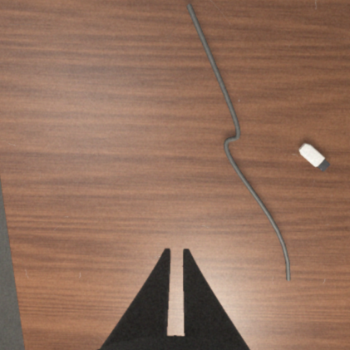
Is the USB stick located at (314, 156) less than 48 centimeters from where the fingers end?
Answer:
yes
